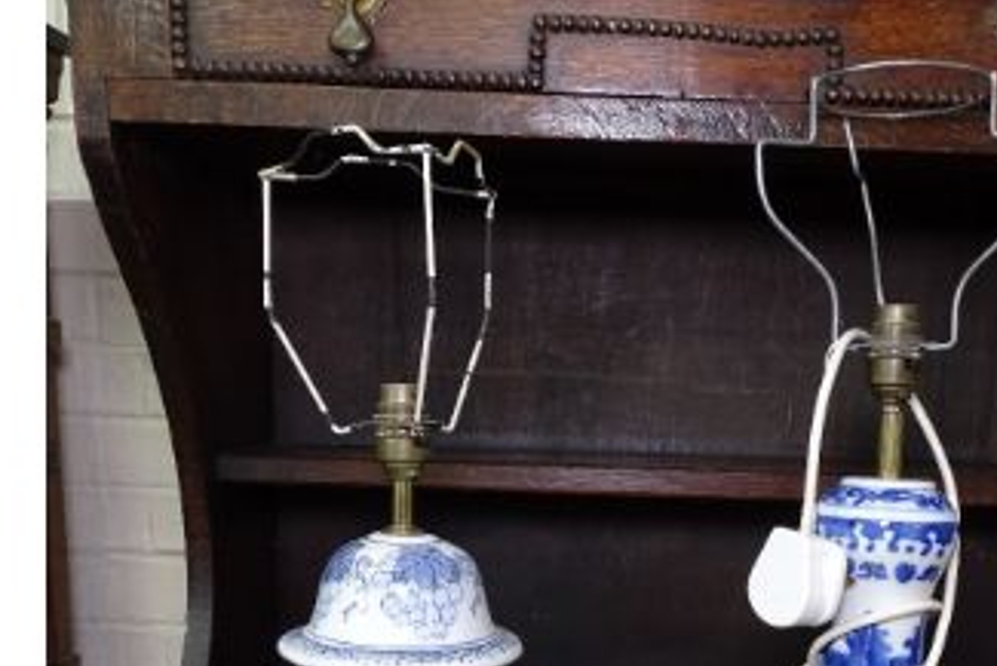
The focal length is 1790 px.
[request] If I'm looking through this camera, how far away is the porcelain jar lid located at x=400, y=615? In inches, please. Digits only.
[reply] 36.5
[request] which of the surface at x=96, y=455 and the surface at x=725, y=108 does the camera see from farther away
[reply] surface at x=96, y=455
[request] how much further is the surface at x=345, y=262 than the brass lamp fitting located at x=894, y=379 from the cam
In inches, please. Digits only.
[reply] 11.5
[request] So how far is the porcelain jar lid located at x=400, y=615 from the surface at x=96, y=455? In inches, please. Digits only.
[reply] 21.3
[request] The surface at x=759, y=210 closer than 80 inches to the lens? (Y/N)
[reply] Y
